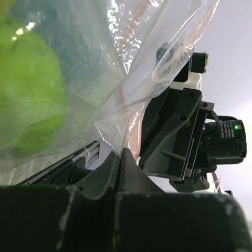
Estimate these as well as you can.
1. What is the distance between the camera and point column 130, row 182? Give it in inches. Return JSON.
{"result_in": 3.3}
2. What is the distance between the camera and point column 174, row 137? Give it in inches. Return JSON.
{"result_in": 8.7}
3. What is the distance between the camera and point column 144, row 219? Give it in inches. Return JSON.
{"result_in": 1.2}
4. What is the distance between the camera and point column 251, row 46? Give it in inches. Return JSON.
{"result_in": 27.3}
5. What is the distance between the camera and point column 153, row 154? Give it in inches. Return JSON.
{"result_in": 6.8}
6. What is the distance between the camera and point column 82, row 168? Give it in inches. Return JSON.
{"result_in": 20.8}
